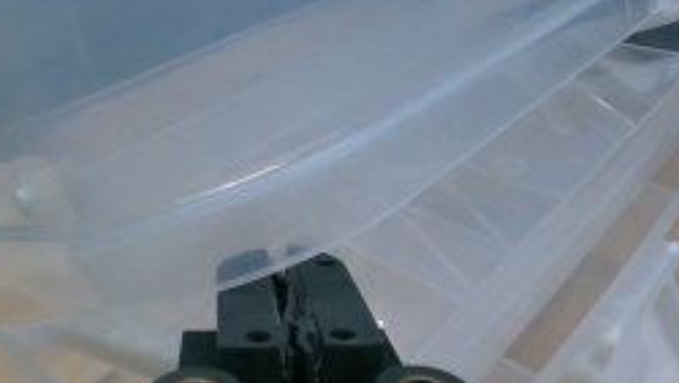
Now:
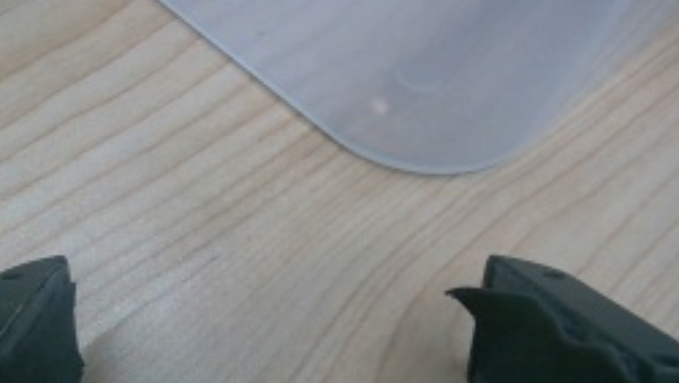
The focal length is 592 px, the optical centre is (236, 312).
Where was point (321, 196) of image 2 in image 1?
out of view
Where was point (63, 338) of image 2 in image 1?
on the gripper
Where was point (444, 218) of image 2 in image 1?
out of view
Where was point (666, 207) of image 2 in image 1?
out of view
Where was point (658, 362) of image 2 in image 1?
on the gripper
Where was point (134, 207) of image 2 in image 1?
out of view
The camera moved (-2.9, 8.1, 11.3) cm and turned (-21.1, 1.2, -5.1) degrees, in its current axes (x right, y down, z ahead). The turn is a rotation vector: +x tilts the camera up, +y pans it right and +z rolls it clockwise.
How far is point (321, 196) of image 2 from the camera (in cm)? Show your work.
In image 1: out of view, so can't triangulate
Depth by eye ≈ 12.4 cm
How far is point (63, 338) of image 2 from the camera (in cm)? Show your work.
In image 1: it moves with the camera, so can't triangulate
Depth by eye ≈ 8.9 cm
